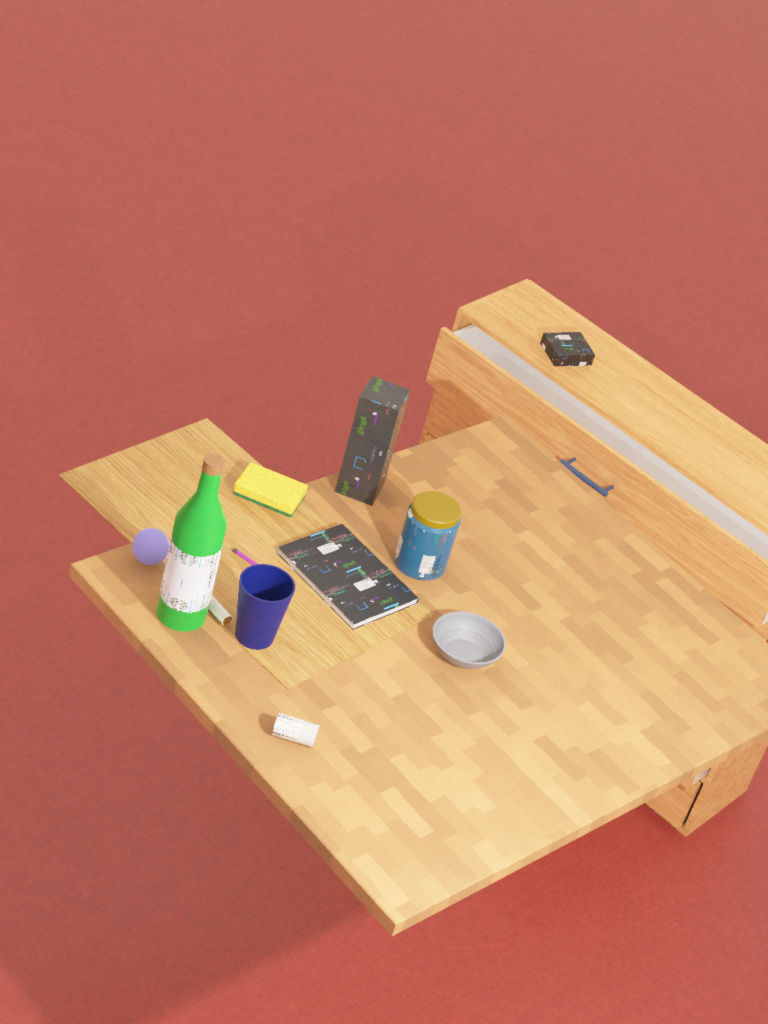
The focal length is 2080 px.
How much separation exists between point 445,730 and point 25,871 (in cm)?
108.7

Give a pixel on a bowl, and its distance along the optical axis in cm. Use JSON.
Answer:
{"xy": [468, 640], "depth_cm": 322.9}

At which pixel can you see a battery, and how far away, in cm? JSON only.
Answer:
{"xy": [219, 611], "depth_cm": 313.3}

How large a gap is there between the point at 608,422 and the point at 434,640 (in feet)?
3.77

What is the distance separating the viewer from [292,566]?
327.1cm

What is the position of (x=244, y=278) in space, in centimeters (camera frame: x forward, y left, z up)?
(544.3, 36.5, 61.1)

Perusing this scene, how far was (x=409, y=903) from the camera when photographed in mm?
2800

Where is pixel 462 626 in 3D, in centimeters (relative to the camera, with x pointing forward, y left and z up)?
(323.0, -12.2, -17.8)

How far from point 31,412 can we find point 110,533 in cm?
44.0

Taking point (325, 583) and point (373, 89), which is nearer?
point (325, 583)

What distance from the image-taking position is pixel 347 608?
320.9 centimetres

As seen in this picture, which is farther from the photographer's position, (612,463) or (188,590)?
(612,463)

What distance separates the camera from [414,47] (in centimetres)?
668.6

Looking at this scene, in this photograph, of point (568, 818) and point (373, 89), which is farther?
point (373, 89)

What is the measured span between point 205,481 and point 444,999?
129.0 cm

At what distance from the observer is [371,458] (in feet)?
11.10

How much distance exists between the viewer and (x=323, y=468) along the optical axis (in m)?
4.90

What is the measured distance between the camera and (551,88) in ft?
21.91

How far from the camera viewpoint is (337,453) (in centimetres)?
495.4
